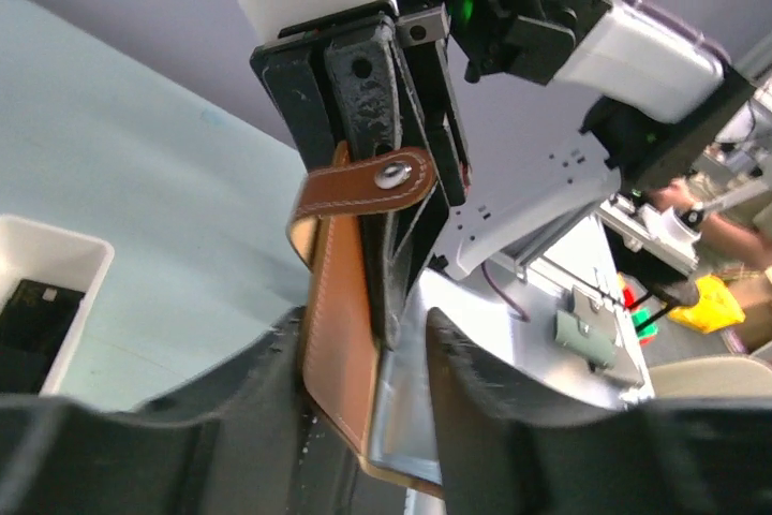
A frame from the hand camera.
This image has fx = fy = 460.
From the hand's current position, the white tray at x=18, y=249 is to the left.
The remaining forward travel before the fingers are even with the white tray at x=18, y=249 is 186 millimeters.
